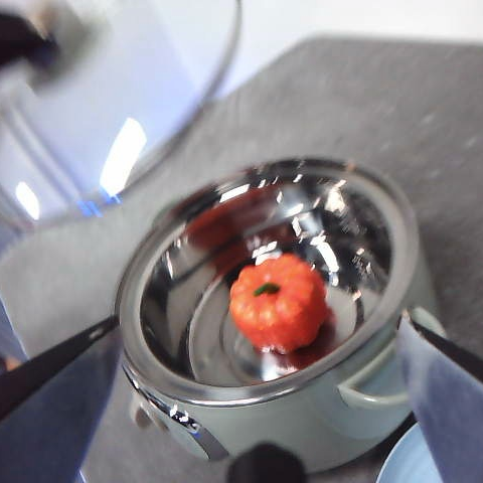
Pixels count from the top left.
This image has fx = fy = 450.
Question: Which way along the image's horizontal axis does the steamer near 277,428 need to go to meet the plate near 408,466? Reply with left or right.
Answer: Right.

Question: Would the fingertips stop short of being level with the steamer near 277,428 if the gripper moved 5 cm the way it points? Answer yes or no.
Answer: Yes.

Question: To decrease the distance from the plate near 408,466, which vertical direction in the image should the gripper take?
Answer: Down.

